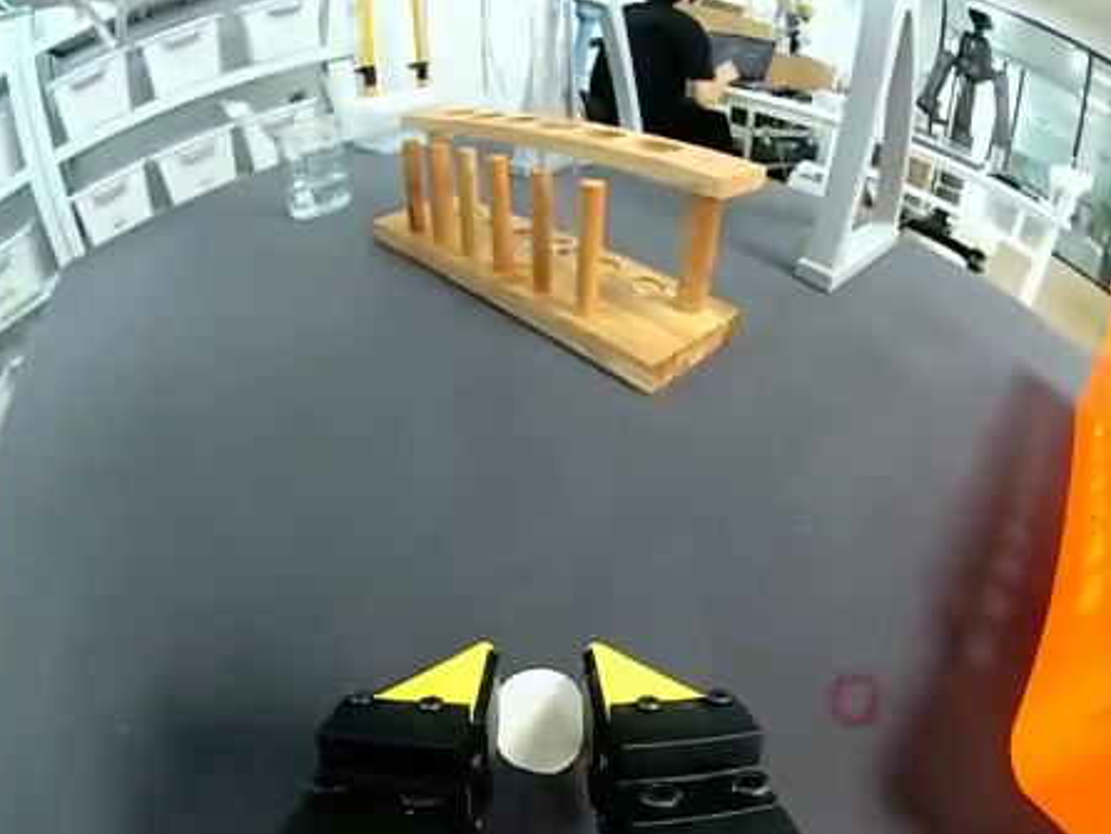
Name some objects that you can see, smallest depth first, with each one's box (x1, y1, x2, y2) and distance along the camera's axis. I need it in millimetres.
1. wooden test tube rack: [374, 110, 765, 393]; 215 mm
2. white storage bin: [154, 127, 237, 204]; 1230 mm
3. white storage bin: [239, 105, 301, 172]; 1345 mm

